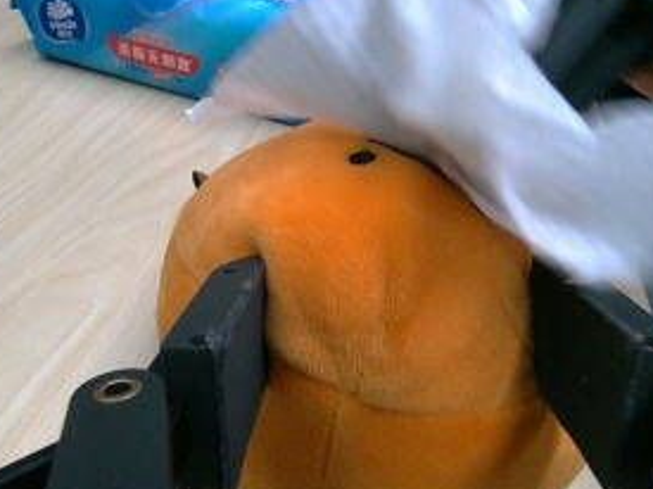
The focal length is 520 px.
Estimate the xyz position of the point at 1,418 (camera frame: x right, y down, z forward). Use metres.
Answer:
(-0.103, 0.056, 0.167)

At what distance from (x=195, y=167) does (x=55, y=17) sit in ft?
0.476

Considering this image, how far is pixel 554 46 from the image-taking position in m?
0.096

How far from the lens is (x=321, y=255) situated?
8.8 cm

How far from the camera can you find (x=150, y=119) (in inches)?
12.23

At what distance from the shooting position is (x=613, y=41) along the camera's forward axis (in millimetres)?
100

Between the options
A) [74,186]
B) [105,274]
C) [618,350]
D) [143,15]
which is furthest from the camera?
[143,15]

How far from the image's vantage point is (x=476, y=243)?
0.295ft

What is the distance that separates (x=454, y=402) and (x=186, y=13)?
0.936ft

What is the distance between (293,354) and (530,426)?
4.3 centimetres

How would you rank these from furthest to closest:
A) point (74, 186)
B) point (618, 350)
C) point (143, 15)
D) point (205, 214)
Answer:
point (143, 15), point (74, 186), point (205, 214), point (618, 350)

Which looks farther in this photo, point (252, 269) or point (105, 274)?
point (105, 274)

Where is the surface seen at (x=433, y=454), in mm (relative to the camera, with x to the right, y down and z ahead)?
(18, 34, 83)

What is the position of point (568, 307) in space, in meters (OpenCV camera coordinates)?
(0.039, 0.010, 0.081)

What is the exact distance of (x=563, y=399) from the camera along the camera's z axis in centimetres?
8.2

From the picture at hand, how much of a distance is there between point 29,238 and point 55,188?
3.6cm

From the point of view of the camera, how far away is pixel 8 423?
0.545 feet

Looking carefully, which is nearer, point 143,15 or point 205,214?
point 205,214

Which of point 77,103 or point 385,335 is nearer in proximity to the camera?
point 385,335

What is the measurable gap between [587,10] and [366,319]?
0.072 m

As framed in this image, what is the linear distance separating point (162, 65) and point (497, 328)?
0.962ft

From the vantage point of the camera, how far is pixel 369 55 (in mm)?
90

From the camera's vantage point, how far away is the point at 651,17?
0.097 m
